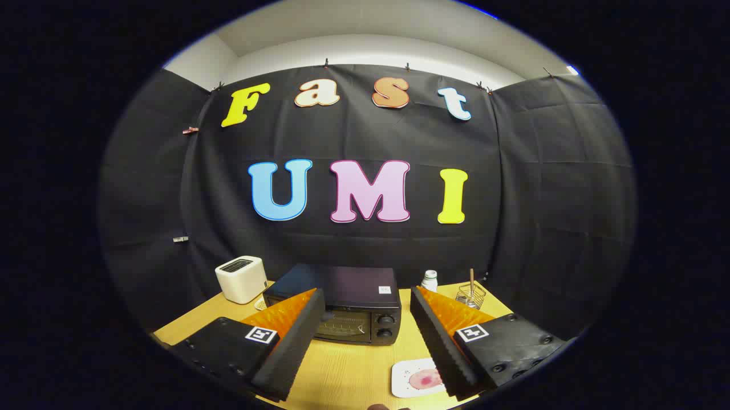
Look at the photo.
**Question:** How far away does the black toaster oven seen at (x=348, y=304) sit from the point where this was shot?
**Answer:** 35.3 centimeters

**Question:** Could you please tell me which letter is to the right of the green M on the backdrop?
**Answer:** The M is actually pinkish purple, not green, and the letter to its right is an I.

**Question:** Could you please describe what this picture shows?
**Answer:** A fisheye view shows two gripper jaws in front of a wooden table with a black toaster oven, a white toaster and a few small items, with colourful letters reading "Fast UMI" on a black cloth backdrop.

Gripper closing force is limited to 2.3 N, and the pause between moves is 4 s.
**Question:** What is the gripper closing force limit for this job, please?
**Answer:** 2.3 N

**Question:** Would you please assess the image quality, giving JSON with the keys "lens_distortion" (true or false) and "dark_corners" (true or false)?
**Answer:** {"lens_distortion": true, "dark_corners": true}

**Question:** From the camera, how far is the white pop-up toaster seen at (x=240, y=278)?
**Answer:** 50.4 centimeters

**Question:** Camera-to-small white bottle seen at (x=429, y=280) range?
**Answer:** 52.2 centimeters

